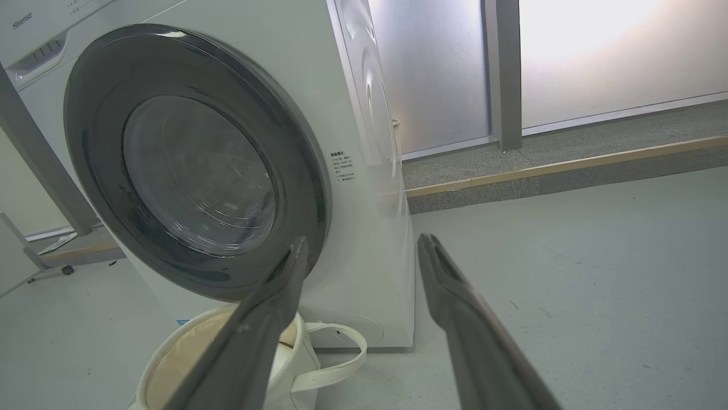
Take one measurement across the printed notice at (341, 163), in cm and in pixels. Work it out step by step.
Actual size ≈ 4.8 cm
Edge pixels: (339, 151), (346, 180)
Size in the image = √((346 − 339)² + (180 − 151)²) = 30 px
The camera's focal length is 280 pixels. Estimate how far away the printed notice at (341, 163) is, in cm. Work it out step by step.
Depth = focal length × actual size / size in the image = 280 × 4.8 / 30 = 44.8 cm
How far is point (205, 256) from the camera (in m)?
0.576
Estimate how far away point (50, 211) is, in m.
1.914
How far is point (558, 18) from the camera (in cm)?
105.6
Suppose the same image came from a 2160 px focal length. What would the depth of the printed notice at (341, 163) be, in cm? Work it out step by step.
Depth = focal length × actual size / size in the image = 2160 × 4.8 / 30 = 345.6 cm
